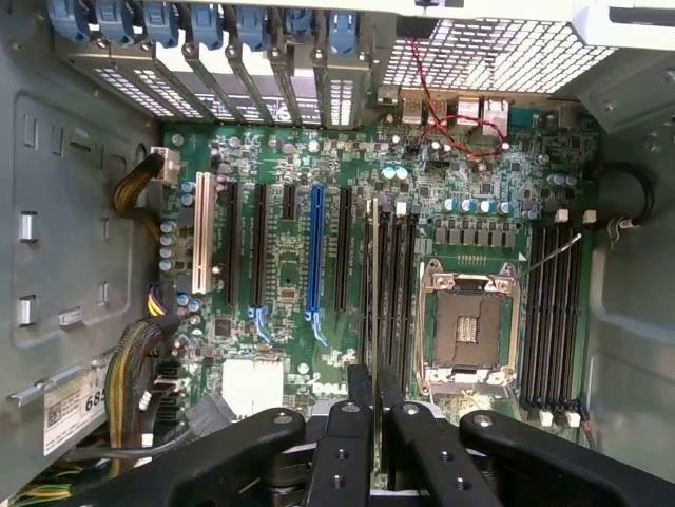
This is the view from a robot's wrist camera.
Please report the distance between the lens and the blue socket at [314, 255].
a: 30 centimetres b: 60 centimetres
a
What's the distance from my viewpoint to point [174, 125]?
a: 10 centimetres b: 6 centimetres c: 17 centimetres d: 30 centimetres
d
What's the camera's distance to the square metal CPU socket at [467, 326]?
a: 19 centimetres b: 31 centimetres
b
Does point [450, 240] fall at a range of less than 61 centimetres from the camera?
a: Yes b: No
a
Which has more distance from the camera: point [79, 181] or point [500, 281]?
a: point [500, 281] b: point [79, 181]
a
Work out how far point [169, 342] is from the camera's viewpoint.
a: 53 centimetres b: 30 centimetres c: 17 centimetres d: 92 centimetres
b
In terms of distance to the camera, which is greater: point [24, 356] or point [415, 228]?
a: point [415, 228] b: point [24, 356]
a
